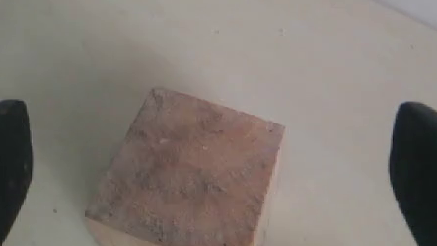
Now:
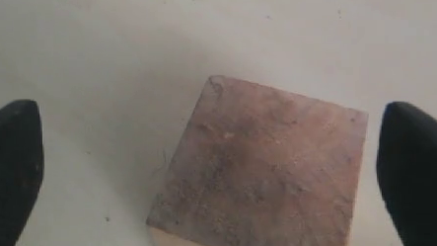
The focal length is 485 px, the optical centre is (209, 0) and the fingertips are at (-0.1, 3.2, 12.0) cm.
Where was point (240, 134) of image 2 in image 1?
[173, 141]
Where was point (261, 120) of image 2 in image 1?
[193, 128]
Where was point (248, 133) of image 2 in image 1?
[180, 140]
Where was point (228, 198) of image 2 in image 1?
[157, 195]
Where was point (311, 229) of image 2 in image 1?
[225, 224]
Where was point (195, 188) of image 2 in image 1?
[130, 186]
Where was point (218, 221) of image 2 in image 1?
[147, 215]
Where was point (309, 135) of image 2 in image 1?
[232, 143]
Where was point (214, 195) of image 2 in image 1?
[146, 192]
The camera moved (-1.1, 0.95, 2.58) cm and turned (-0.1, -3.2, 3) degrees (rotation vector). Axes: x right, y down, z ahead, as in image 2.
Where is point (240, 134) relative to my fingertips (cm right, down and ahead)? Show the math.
Match in image 1: (173, 141)
Lens distortion: small
Corrected for the turn = (173, 141) rotated by (0.1, 3.2, -3) degrees = (208, 141)
Parallax in x = 208 − 240 = -32 px
Pixels from centre = 208 − 209 = -1 px
Depth = (focal length × move right − pixels from centre × move ahead) / parallax = (485 × (-1.1) − (-1) × 2.58) / (-32) = (-533.5 − (-2.58)) / (-32) = -530.92 / (-32) = 16.6 cm
Right of the camera = (x − centre x) × depth / focal length = (240 − 209) × 16.6 / 485 = 1.1 cm
Down from the camera = (y − centre y) × depth / focal length = (134 − 0) × 16.6 / 485 = 4.6 cm
From the fingertips = (right, down, depth) − fingertips = (1.1, 4.6, 16.6) − (-0.1, 3.2, 12.0) = (1.2, 1.4, 4.6) cm
Between the fingers? no
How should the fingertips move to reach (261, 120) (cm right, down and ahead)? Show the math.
Match in image 1: (193, 128)
Lens distortion: small
Corrected for the turn = (193, 128) rotated by (0.1, 3.2, -3) degrees = (227, 127)
Parallax in x = 227 − 261 = -34 px
Pixels from centre = 227 − 209 = 18 px
Depth = (focal length × move right − pixels from centre × move ahead) / parallax = (485 × (-1.1) − 18 × 2.58) / (-34) = (-533.5 − 46.44) / (-34) = -579.94 / (-34) = 17.1 cm
Right of the camera = (x − centre x) × depth / focal length = (261 − 209) × 17.1 / 485 = 1.8 cm
Down from the camera = (y − centre y) × depth / focal length = (120 − 0) × 17.1 / 485 = 4.2 cm
From the fingertips = (right, down, depth) − fingertips = (1.8, 4.2, 17.1) − (-0.1, 3.2, 12.0) = (1.9, 1.0, 5.1) cm
Between the fingers? no
